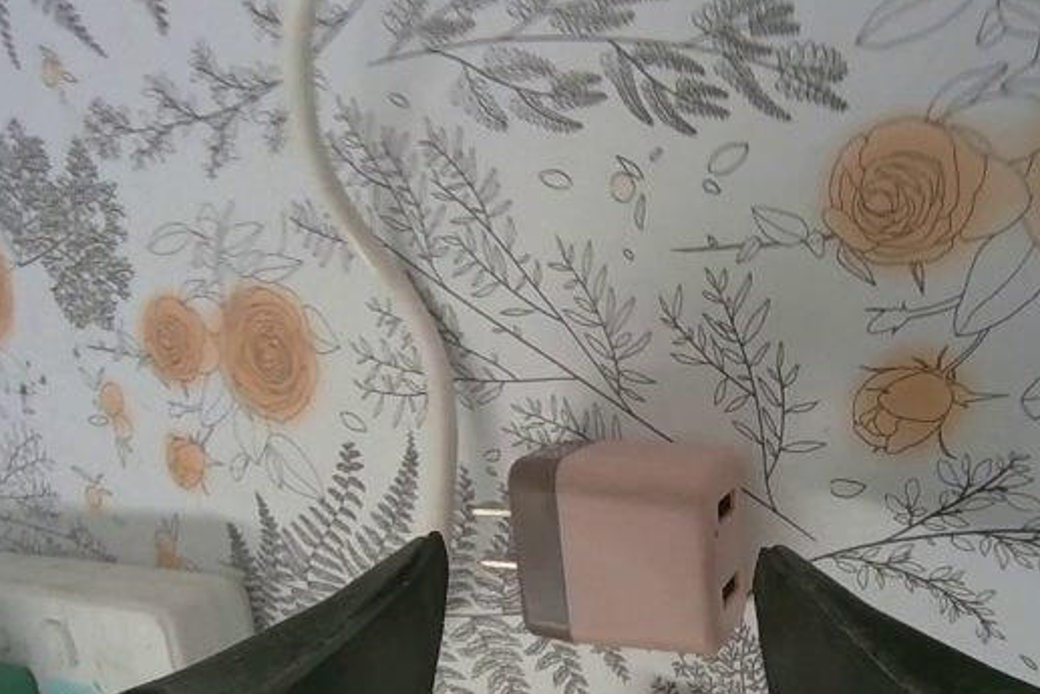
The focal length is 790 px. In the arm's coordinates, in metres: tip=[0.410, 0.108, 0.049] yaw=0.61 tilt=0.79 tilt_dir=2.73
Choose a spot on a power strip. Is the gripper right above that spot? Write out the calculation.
Power strip: at (97, 630)
Where the gripper would land: (622, 545)
Offset right in the image ≈ -0.181 m
Offset up in the image ≈ -0.056 m
Image right, in the arm's axes = (cos(yaw), sin(yaw)) = (cos(0.61), sin(0.61)) = (0.820, 0.573)
Image up, in the arm's axes = (-sin(yaw), cos(yaw)) = (-0.573, 0.820)
Move = offset right * image right + offset up * image up = -0.181 * (0.820, 0.573) + (-0.056) * (-0.573, 0.820) = (-0.116, -0.150) m
Goal = tip + move = (0.410, 0.108) + (-0.116, -0.150) = (0.294, -0.042) m
Distance to move = sqrt((-0.116)^2 + (-0.150)^2) = 0.190 m
Lined up (within 0.02 m)? 0.190 >= 0.02, so no
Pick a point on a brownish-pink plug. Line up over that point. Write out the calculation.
Brownish-pink plug: at (630, 530)
Where the gripper would land: (622, 545)
Offset right in the image ≈ 0.001 m
Offset up in the image ≈ 0.003 m
Image right, in the arm's axes = (cos(yaw), sin(yaw)) = (cos(0.61), sin(0.61)) = (0.820, 0.573)
Image up, in the arm's axes = (-sin(yaw), cos(yaw)) = (-0.573, 0.820)
Move = offset right * image right + offset up * image up = 0.001 * (0.820, 0.573) + 0.003 * (-0.573, 0.820) = (-0.001, 0.003) m
Goal = tip + move = (0.410, 0.108) + (-0.001, 0.003) = (0.409, 0.111) m
Distance to move = sqrt((-0.001)^2 + 0.003^2) = 0.003 m
Lined up to begin with (within 0.02 m)? 0.003 < 0.02, so yes
